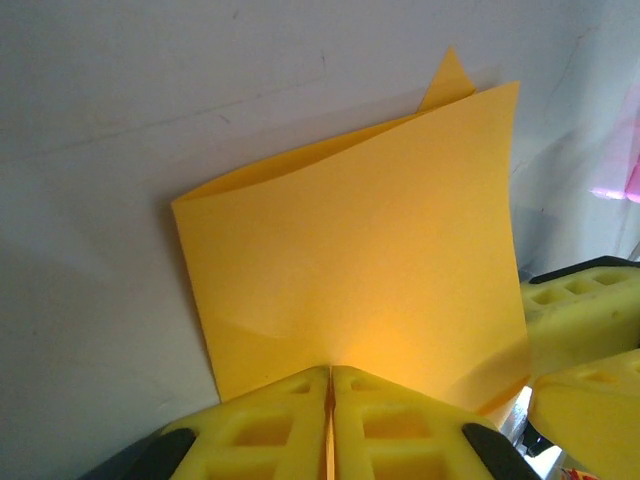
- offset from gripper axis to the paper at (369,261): Right: 0.9 cm; up: 2.9 cm
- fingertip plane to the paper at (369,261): 0.9 cm
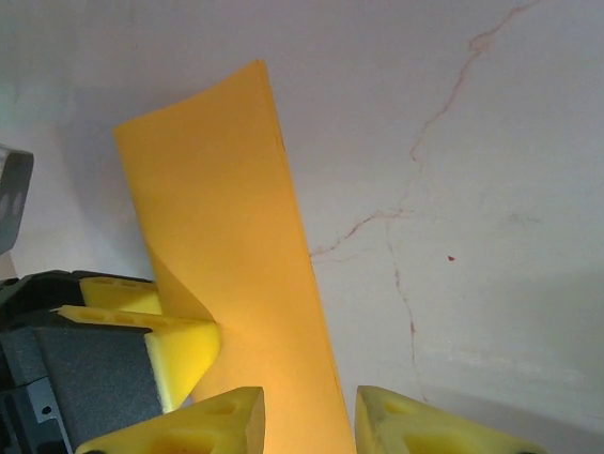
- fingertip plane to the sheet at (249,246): 8.5 cm
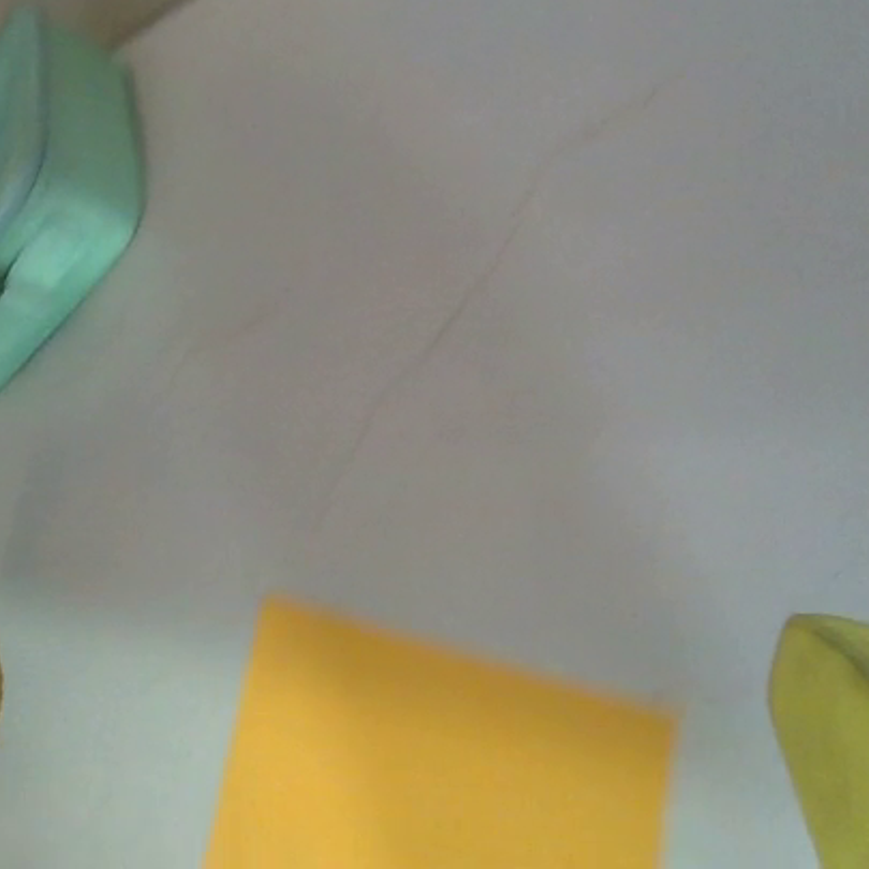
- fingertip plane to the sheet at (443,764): 12.9 cm
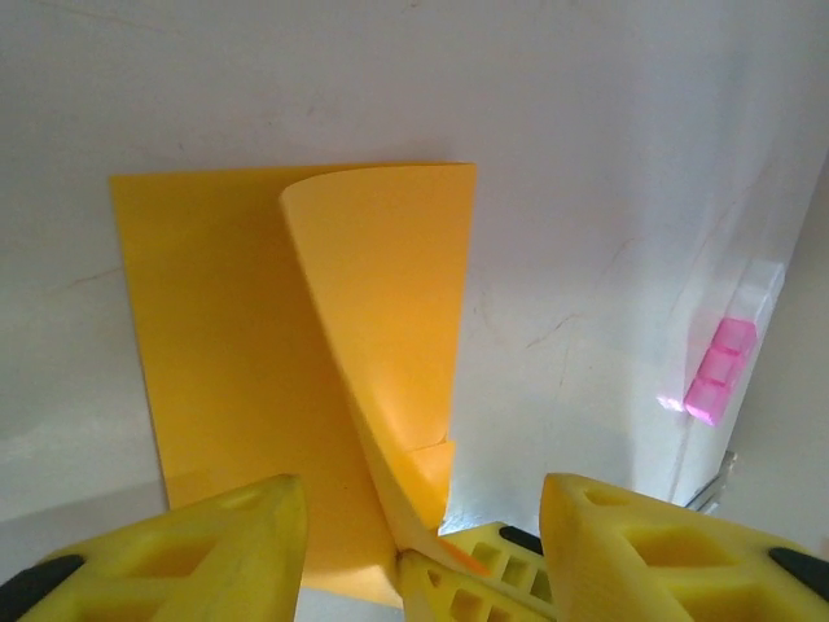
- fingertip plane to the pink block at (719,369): 27.7 cm
